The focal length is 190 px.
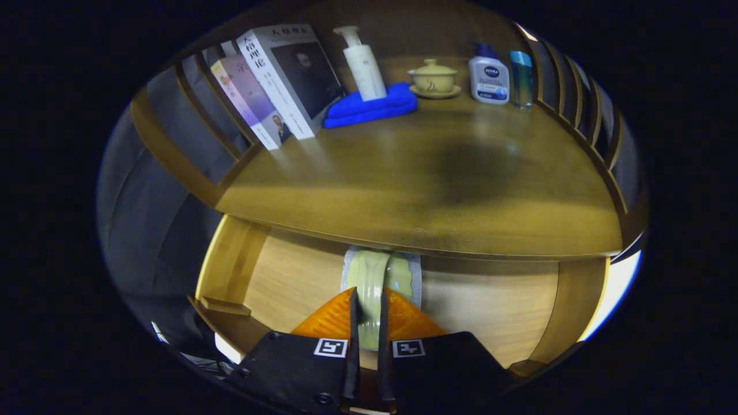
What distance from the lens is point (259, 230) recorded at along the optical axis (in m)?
0.301

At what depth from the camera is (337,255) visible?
0.875 feet

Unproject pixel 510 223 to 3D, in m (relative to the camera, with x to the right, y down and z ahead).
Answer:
(0.098, 0.007, 0.110)

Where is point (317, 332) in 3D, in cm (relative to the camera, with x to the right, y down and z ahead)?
(-2.8, 6.7, 7.4)

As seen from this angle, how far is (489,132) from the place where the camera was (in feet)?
0.551

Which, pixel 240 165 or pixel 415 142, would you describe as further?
pixel 240 165

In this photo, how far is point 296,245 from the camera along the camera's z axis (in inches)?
11.69

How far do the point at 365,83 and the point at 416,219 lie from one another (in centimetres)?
25.3

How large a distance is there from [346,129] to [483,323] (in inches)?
13.33

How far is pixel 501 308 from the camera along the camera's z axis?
164 mm

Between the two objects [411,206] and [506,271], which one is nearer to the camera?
[411,206]

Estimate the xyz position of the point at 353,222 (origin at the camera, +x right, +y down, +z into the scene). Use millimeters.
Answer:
(-16, 7, 145)

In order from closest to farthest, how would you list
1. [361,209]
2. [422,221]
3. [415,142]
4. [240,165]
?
[422,221] → [361,209] → [415,142] → [240,165]

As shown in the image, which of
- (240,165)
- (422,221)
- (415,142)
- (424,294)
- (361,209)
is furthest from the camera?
(240,165)

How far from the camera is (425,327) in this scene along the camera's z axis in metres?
0.080

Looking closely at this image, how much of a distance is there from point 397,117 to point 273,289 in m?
0.359

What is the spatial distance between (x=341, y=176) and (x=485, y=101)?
26.4cm

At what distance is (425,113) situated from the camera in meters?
0.218

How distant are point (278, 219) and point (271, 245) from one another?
18.2cm

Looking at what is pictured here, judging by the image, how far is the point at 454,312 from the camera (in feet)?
0.596

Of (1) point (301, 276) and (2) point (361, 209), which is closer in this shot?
(2) point (361, 209)

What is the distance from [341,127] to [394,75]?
194 mm

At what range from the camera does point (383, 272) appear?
13.0 cm
